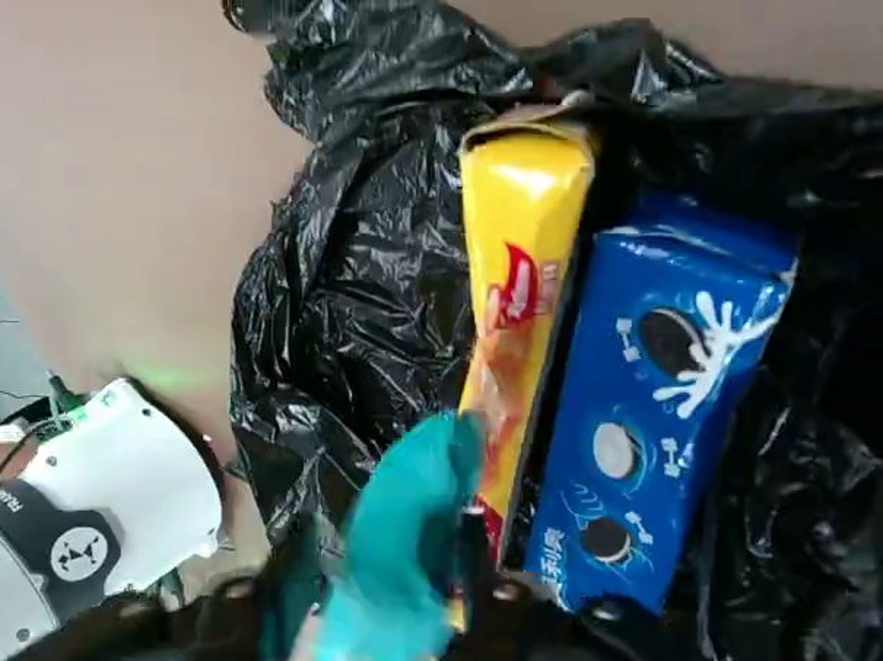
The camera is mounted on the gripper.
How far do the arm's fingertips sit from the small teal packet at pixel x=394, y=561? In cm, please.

0.8 centimeters.

